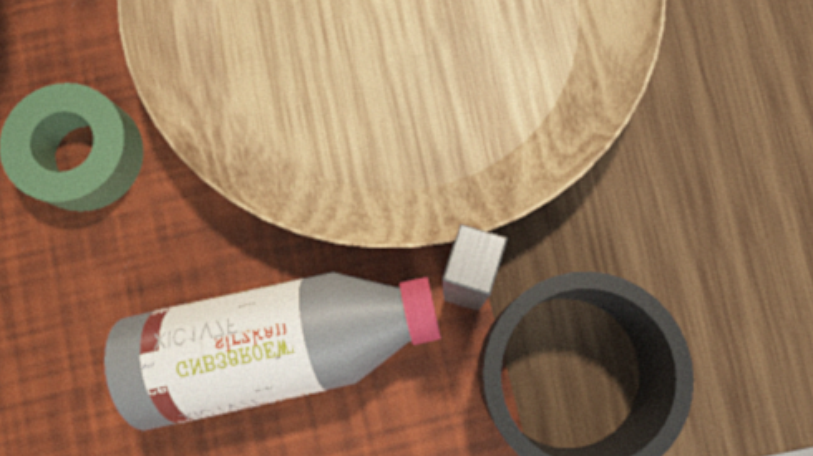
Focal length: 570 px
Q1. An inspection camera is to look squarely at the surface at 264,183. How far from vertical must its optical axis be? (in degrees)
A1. 33

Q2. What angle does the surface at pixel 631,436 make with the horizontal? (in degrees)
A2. 90

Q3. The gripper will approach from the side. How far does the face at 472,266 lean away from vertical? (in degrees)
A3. 90

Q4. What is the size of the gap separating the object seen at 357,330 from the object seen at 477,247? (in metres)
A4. 0.006

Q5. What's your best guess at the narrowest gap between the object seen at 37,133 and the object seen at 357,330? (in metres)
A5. 0.069

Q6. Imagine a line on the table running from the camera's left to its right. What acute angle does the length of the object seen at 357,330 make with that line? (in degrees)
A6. 12

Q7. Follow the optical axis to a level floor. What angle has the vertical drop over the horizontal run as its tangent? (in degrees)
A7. 77

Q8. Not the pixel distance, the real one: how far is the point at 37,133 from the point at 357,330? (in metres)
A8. 0.201

